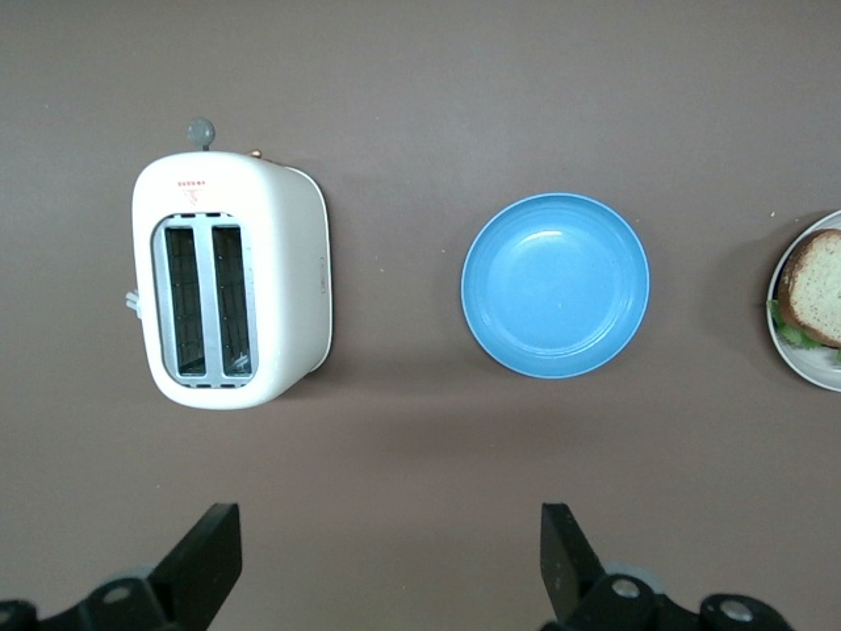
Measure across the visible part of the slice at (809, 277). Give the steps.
True size ≈ 10.4 cm
Edge pixels: (809, 234), (809, 337)
Size in the image = 337 - 234 = 103 px
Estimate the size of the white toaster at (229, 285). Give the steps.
True size ≈ 21.7 cm
Edge pixels: (229, 153), (229, 408)
Size in the image = 408 - 153 = 255 px
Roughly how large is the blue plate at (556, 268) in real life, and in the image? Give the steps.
True size ≈ 19.8 cm
Edge pixels: (461, 285), (648, 285)
Size in the image = 648 - 461 = 187 px
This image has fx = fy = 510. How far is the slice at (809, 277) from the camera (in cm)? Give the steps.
Distance = focal length · true size / size in the image = 510 · 10.4 / 103 = 51.5 cm
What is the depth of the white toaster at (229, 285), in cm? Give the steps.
Distance = focal length · true size / size in the image = 510 · 21.7 / 255 = 43.4 cm
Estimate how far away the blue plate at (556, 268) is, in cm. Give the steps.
Distance = focal length · true size / size in the image = 510 · 19.8 / 187 = 54.0 cm
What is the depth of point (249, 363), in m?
0.46
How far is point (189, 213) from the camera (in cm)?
42.3
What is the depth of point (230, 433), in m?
0.63
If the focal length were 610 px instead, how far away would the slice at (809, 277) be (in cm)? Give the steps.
Distance = focal length · true size / size in the image = 610 · 10.4 / 103 = 61.6 cm
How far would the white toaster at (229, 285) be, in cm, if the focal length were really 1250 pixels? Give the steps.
Distance = focal length · true size / size in the image = 1250 · 21.7 / 255 = 106.4 cm
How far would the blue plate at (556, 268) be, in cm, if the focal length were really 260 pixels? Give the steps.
Distance = focal length · true size / size in the image = 260 · 19.8 / 187 = 27.5 cm
